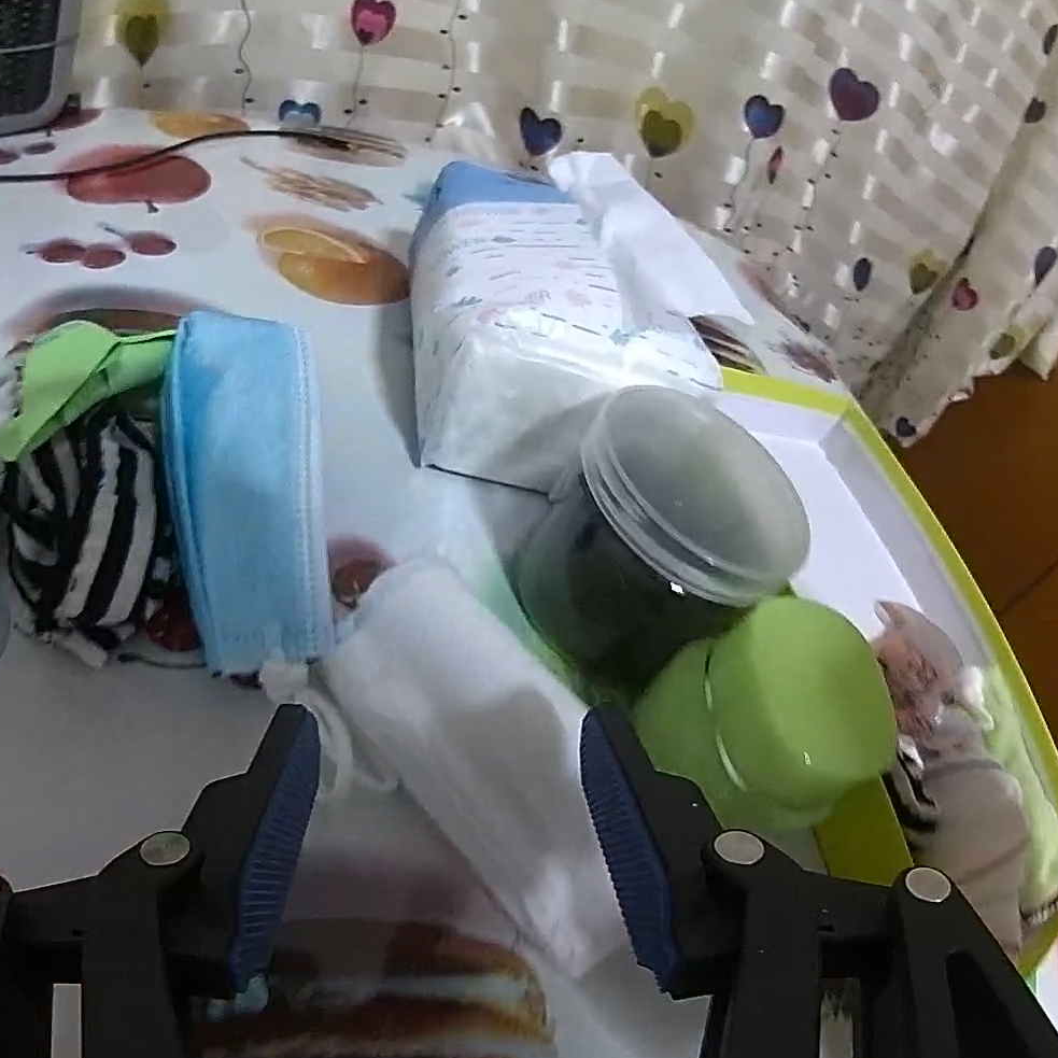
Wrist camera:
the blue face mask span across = 35 millimeters
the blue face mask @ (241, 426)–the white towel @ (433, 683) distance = 72 millimeters
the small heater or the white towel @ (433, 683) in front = the white towel
